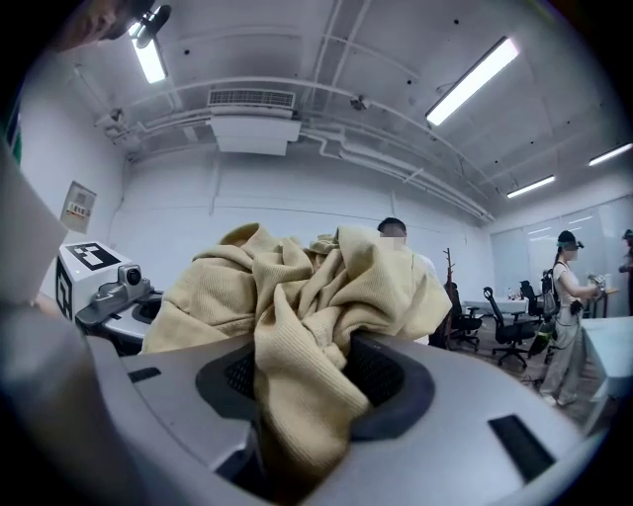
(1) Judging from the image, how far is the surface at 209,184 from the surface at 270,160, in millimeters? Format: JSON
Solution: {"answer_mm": 871}
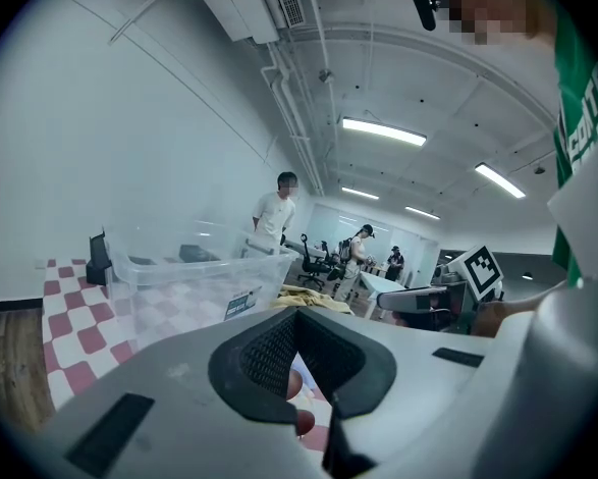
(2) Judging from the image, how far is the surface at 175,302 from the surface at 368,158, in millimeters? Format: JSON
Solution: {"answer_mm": 4696}
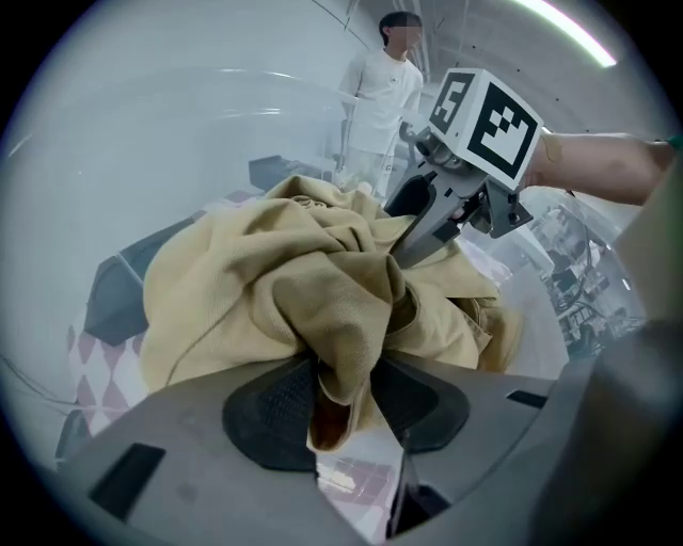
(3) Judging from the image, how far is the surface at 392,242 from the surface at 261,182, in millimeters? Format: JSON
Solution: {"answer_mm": 511}
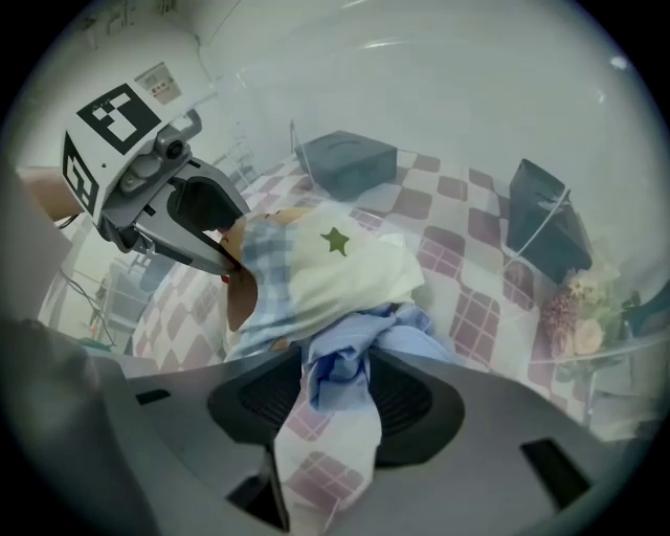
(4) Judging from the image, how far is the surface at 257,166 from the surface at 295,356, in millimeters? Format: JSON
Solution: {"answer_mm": 2650}
